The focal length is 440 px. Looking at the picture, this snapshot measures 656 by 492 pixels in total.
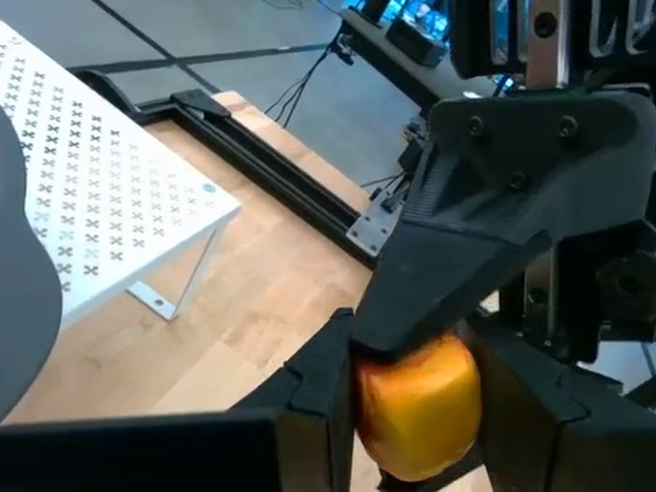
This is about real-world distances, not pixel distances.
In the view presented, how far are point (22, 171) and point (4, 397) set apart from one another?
75 millimetres

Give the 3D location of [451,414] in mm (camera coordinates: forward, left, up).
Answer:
(84, -24, -33)

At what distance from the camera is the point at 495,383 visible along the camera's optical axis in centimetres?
8.3

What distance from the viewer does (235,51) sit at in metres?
3.128

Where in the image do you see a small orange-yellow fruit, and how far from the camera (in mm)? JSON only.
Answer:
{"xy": [424, 409], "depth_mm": 82}

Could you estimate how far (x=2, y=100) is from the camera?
28.4cm

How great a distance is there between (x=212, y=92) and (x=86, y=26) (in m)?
0.666

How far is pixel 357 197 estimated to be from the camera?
27.78 inches

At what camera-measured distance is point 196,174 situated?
32.6 centimetres

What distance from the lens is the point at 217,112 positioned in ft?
2.092

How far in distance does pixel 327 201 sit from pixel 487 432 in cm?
54.7

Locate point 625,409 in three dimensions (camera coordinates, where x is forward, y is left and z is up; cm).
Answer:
(5.7, -4.1, -2.3)

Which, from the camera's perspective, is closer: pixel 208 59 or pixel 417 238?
pixel 417 238

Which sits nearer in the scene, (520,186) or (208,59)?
(520,186)

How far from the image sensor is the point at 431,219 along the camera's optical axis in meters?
0.106

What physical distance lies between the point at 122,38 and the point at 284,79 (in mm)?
1072

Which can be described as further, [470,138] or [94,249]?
[94,249]

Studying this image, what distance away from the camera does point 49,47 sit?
82.87 inches
